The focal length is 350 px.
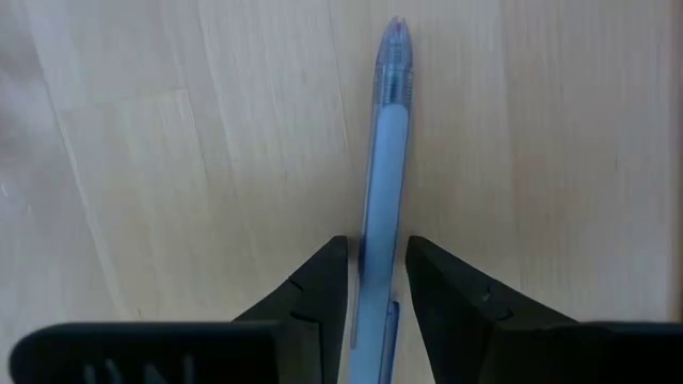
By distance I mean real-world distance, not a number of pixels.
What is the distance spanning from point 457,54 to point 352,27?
32 mm

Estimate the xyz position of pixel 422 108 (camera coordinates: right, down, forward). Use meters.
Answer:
(0.023, -0.026, 0.104)

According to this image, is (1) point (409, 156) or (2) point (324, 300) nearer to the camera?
(2) point (324, 300)

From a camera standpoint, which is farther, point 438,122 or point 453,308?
point 438,122

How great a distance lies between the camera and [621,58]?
9.7 cm

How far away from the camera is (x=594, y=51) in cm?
9.7

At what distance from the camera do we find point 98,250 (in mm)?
122

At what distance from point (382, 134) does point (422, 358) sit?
0.077 metres

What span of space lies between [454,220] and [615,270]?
53mm

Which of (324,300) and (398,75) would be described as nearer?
(324,300)

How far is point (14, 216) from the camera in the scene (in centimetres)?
12.3

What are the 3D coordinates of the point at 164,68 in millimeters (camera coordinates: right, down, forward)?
(-57, -40, 108)

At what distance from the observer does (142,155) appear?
114 mm

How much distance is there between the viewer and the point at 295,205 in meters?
0.113

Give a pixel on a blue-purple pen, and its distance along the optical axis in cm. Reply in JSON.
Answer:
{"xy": [386, 139], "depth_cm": 10.0}

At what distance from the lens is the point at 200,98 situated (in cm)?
10.9

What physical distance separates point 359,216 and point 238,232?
4.1cm

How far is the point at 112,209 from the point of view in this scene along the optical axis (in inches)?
4.69
